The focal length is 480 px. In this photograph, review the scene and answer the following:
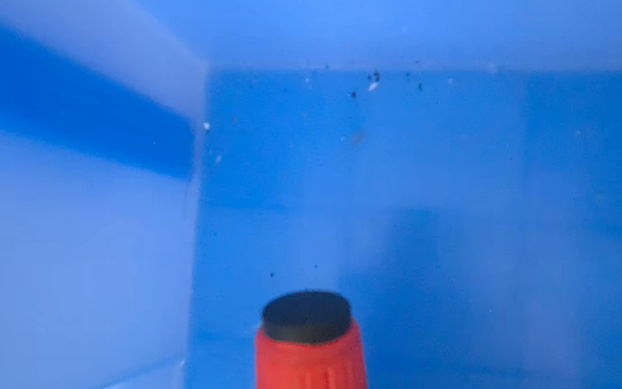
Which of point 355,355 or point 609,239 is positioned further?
point 609,239

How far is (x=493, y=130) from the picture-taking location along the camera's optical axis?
11.8 centimetres

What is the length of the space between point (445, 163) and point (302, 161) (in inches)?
1.45

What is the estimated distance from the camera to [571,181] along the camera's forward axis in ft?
0.370

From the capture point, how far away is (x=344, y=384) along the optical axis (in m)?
0.074

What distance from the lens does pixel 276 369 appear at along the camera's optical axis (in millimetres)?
73

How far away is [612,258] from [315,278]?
0.234ft

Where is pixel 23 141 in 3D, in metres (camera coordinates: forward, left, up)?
(0.077, 0.045, 0.007)

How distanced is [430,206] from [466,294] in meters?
0.022

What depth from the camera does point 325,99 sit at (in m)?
0.128

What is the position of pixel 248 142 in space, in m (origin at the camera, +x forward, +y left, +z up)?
(0.132, 0.017, 0.012)

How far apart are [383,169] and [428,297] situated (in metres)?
0.032

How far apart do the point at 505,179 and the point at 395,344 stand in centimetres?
4.7

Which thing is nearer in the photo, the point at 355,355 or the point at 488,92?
the point at 355,355

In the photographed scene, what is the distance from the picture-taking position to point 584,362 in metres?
0.109

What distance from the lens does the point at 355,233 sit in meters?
0.124

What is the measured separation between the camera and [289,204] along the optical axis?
0.128m

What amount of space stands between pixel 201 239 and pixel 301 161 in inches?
1.35

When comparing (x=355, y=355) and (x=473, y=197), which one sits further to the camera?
(x=473, y=197)

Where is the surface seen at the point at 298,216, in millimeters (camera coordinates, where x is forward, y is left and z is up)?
(128, 3, -6)

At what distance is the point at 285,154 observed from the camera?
0.425ft
